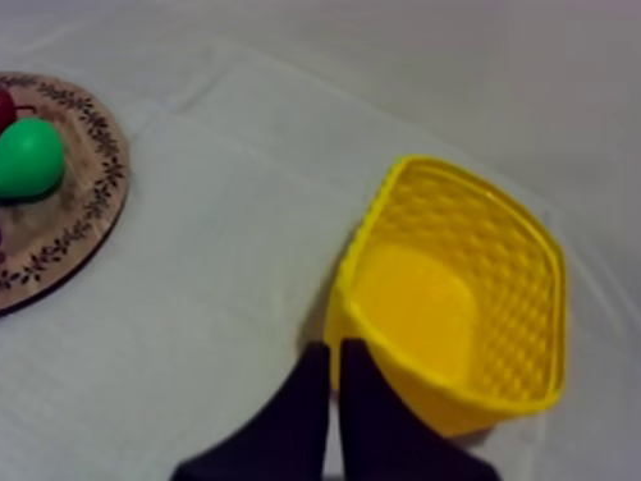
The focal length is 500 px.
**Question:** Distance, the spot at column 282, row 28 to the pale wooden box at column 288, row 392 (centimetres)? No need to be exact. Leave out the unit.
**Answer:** not in this picture

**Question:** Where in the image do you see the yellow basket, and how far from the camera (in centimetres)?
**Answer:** column 513, row 294, 44 cm

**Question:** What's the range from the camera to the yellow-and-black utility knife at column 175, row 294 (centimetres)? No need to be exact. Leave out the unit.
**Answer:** not in frame

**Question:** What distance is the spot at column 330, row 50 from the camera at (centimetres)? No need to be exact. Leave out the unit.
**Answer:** 61

